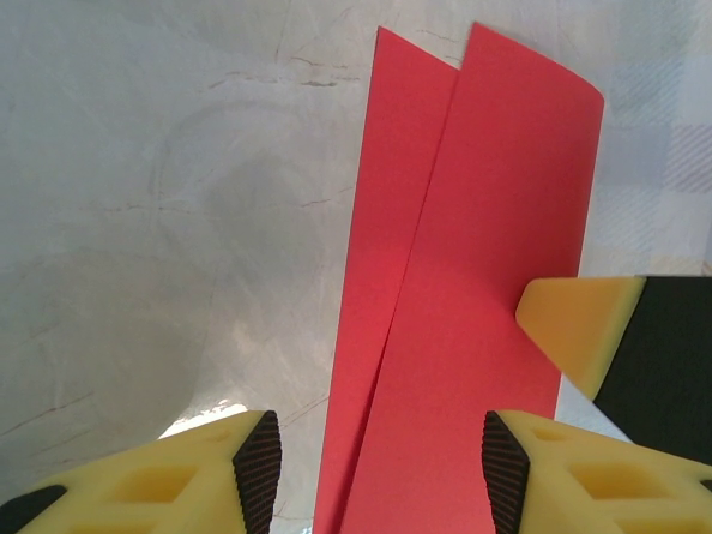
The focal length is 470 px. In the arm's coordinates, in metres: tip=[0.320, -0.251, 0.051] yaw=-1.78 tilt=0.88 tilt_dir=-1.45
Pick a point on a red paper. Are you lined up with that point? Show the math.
Red paper: pixel (501, 223)
Where the gripper would land if lowered straight down: (278, 384)
Gap right in the picture ≈ 0.089 m
Gap up in the picture ≈ 0.030 m
Picture right, in the arm's axes = (cos(yaw), sin(yaw)) = (cos(-1.78), sin(-1.78)) = (-0.208, -0.978)
Picture up, in the arm's axes = (-sin(yaw), cos(yaw)) = (0.978, -0.208)
Move = gap right × picture right + gap up × picture up = 0.089 × (-0.208, -0.978) + 0.030 × (0.978, -0.208) = (0.011, -0.093) m
New position = tip + move = (0.320, -0.251) + (0.011, -0.093) = (0.331, -0.344) m
Distance to move = √(0.011² + (-0.093)²) = 0.094 m
Lined up (within 0.02 m)? 0.094 ≥ 0.02, so no
